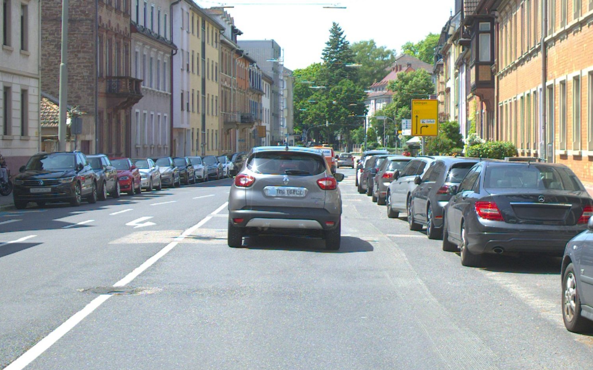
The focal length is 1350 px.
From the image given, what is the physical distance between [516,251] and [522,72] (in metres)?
36.8

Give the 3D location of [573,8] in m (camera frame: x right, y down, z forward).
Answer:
(7.56, -4.80, 36.78)

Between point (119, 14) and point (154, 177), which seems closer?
point (154, 177)

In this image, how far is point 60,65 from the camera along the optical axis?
6378cm

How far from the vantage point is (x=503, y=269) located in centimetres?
1738

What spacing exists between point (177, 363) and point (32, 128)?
42445mm

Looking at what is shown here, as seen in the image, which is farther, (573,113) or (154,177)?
(154,177)

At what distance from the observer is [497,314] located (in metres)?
12.6

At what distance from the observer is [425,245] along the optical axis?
826 inches

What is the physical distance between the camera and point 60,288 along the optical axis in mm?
14377

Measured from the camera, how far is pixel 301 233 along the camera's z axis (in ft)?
68.2

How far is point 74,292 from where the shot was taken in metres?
13.8

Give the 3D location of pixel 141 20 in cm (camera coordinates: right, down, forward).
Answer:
(-834, -880, 7245)

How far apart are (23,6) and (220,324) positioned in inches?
1568

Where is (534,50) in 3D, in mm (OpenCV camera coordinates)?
(8538, -4820, 48512)

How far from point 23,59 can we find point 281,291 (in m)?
37.0

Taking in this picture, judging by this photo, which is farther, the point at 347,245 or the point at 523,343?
the point at 347,245

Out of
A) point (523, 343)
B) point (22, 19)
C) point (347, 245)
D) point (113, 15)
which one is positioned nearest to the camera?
point (523, 343)

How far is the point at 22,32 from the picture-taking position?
4964cm

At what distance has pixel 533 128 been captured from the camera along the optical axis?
48611 millimetres

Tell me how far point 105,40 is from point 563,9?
29804 millimetres

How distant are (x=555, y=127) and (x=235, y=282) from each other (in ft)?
85.2

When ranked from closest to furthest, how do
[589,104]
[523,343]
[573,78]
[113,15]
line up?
[523,343] → [589,104] → [573,78] → [113,15]
